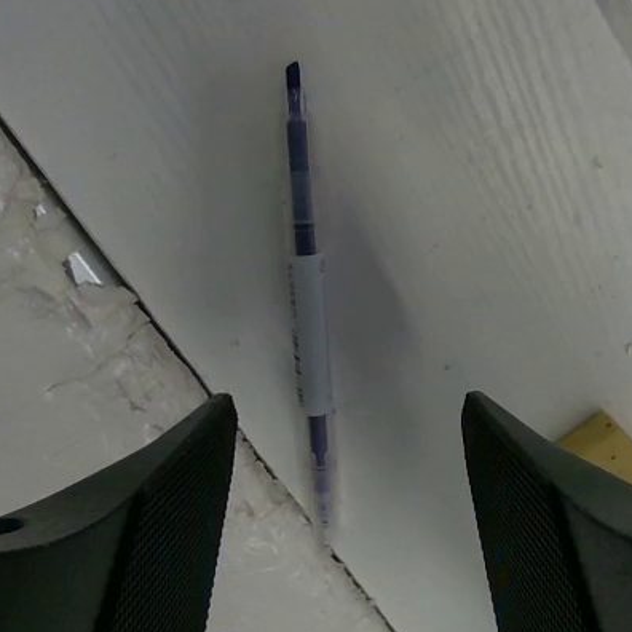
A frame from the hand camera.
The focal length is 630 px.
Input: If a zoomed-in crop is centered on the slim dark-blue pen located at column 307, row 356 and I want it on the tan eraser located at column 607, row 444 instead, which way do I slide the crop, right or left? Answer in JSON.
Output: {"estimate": "right"}
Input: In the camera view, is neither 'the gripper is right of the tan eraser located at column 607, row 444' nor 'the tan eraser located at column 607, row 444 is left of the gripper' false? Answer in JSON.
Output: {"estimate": "no"}
